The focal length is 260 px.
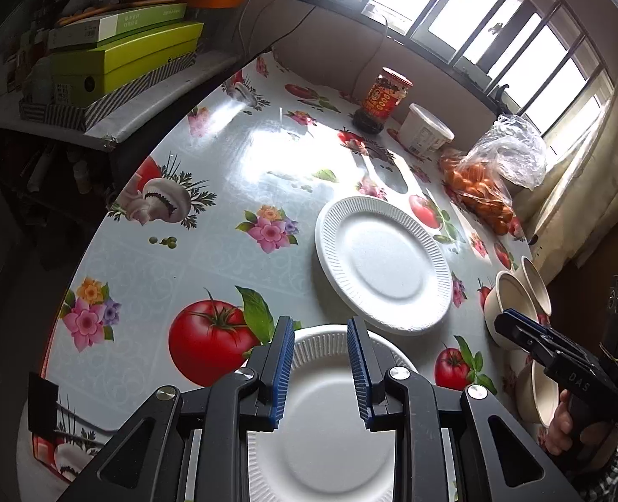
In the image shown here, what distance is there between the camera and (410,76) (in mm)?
536

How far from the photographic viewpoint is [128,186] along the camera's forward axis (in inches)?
7.59

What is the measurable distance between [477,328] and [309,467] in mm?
278

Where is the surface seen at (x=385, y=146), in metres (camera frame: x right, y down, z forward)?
(0.149, -0.206, 0.466)

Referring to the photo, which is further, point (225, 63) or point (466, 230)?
point (225, 63)

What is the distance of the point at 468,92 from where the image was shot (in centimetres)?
52.6

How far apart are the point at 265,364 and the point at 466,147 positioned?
831 mm

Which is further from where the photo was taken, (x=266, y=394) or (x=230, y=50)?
(x=230, y=50)

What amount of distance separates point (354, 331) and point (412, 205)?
322mm

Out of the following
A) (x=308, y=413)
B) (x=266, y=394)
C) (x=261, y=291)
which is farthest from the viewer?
(x=261, y=291)

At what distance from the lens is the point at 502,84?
523mm

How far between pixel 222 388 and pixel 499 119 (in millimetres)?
668

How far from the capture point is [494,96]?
1.785 ft

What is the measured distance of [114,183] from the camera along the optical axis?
33.1 centimetres

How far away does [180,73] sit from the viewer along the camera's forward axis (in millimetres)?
379

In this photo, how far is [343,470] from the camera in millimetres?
145

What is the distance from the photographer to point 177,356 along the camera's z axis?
155mm

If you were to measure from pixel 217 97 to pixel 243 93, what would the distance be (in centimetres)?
7.2

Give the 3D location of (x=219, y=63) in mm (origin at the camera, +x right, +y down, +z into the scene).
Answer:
(-209, -431, 457)

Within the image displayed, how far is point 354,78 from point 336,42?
0.114 m

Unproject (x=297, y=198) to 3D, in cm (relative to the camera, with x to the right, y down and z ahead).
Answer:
(-1.3, -5.8, 28.5)

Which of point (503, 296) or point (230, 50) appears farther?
point (230, 50)

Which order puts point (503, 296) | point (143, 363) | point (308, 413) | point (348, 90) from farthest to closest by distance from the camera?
point (348, 90) → point (503, 296) → point (308, 413) → point (143, 363)
